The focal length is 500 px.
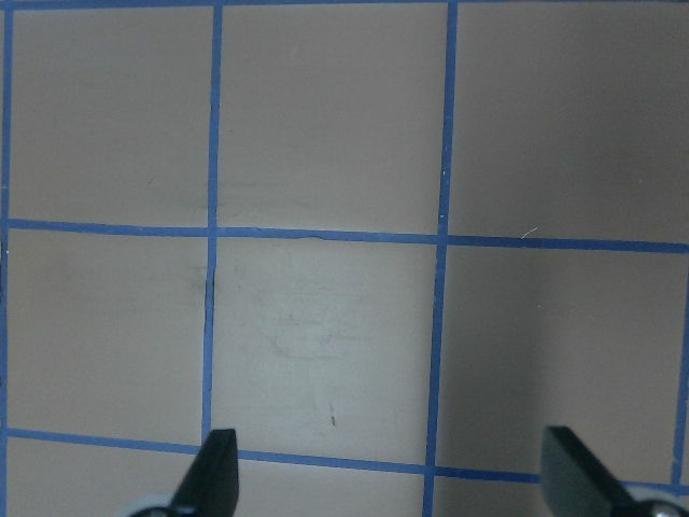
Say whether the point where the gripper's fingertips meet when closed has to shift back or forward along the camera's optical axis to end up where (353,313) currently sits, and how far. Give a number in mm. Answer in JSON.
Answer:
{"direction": "forward", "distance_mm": 357}

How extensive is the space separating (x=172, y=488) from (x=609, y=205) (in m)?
0.547

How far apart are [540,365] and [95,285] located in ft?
1.576

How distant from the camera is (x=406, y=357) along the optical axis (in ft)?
1.686

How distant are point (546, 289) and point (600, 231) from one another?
0.251ft

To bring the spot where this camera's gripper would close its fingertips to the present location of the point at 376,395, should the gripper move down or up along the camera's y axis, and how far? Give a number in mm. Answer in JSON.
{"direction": "down", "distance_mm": 85}

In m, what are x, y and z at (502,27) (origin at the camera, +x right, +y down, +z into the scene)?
(0.151, -0.227, 0.489)

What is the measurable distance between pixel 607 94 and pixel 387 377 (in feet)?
1.164

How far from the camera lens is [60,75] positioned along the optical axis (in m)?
0.541

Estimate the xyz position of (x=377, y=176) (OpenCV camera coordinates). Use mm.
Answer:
(29, -83, 509)

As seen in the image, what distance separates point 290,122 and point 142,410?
35.2 centimetres

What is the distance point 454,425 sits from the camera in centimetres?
51.1

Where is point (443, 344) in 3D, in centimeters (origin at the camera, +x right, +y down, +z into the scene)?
(9.6, 8.8, 50.9)

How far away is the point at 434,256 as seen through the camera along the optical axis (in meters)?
0.506

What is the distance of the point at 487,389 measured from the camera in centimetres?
50.6

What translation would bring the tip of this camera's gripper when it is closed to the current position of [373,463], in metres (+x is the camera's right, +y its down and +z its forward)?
(0.013, 0.157, 0.361)

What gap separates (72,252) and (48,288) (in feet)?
0.162

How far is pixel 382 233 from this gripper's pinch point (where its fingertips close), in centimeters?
36.1

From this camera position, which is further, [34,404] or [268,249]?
[34,404]

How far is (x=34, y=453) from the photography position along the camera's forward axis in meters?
0.564

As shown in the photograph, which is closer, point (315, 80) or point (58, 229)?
point (315, 80)

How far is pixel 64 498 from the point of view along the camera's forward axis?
1.846 feet

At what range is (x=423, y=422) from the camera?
515 millimetres

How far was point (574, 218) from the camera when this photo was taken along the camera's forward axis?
49.0 cm

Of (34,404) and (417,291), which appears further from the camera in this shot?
(34,404)
